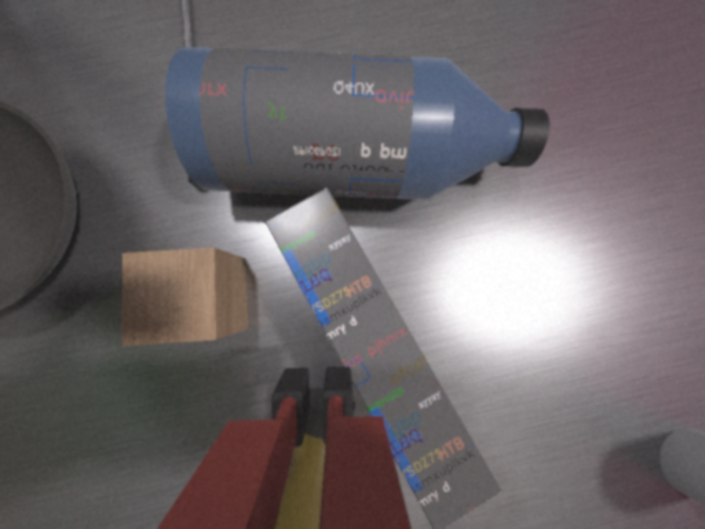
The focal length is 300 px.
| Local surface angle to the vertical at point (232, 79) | 87 deg |
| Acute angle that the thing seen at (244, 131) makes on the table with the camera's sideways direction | 2 deg |
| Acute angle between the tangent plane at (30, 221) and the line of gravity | 90 deg |
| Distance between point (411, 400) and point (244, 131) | 14 centimetres |
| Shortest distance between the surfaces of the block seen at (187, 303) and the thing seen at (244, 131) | 3 centimetres |
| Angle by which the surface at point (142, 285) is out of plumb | 90 deg |
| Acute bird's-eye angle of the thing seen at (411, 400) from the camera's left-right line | 60 deg |
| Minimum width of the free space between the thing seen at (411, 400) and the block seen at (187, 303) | 3 centimetres |
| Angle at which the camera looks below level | 84 deg |
